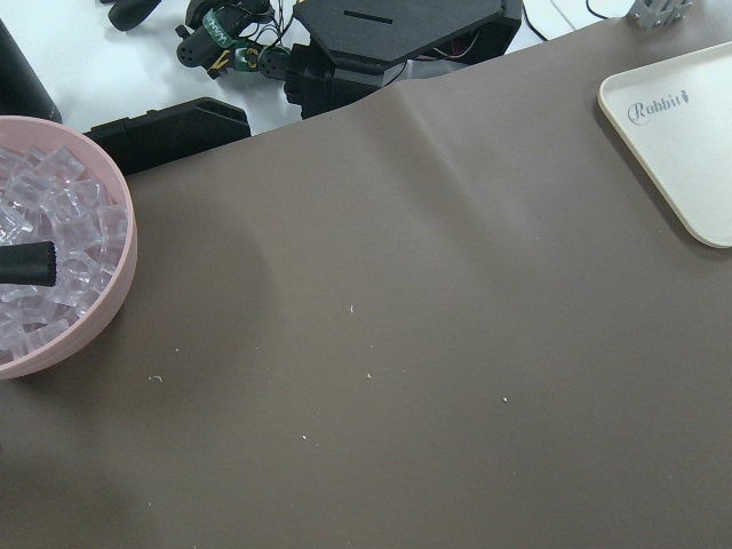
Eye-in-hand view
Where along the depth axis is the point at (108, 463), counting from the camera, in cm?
39cm

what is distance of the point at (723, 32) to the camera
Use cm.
64cm

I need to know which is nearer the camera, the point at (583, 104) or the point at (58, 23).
The point at (583, 104)

